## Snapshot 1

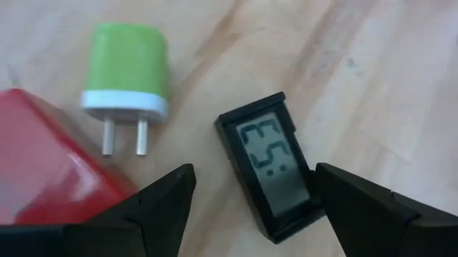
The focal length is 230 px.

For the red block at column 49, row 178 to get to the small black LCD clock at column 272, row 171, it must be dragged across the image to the right.
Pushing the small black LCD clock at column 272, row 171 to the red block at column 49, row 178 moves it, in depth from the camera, closer
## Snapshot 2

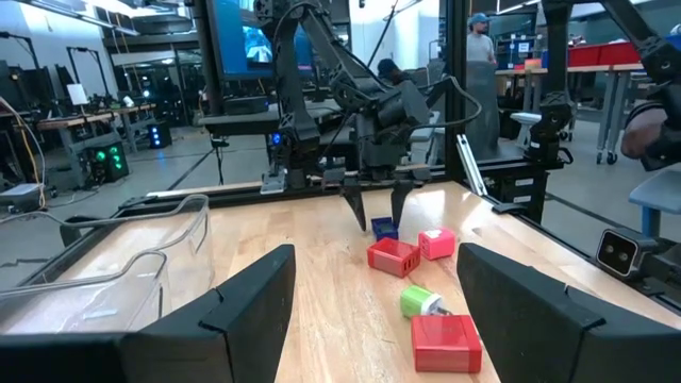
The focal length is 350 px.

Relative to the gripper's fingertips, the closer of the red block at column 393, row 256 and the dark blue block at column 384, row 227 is the red block.
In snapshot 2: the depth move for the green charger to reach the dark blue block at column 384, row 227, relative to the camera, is farther
